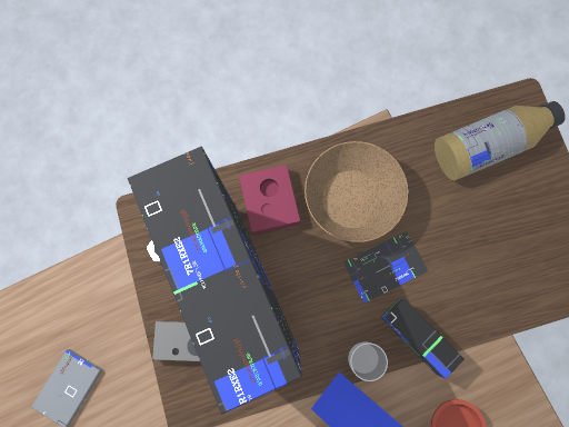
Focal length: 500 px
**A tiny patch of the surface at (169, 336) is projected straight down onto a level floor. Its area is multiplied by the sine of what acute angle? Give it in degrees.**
90°

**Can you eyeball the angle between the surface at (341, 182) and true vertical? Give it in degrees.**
90°

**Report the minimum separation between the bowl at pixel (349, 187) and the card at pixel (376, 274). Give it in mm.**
24 millimeters

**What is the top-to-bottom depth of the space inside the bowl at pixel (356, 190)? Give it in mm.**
43 millimeters

